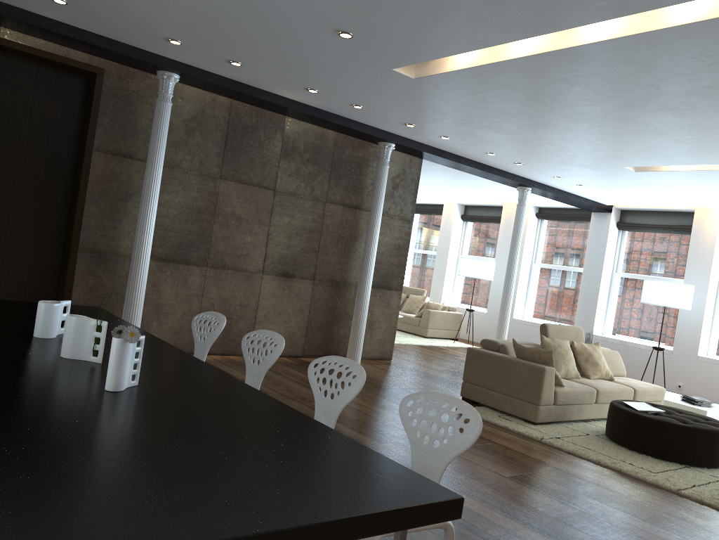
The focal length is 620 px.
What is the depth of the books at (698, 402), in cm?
791.8
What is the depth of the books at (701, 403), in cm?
792.0
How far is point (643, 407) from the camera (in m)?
5.812
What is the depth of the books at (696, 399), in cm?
791.9
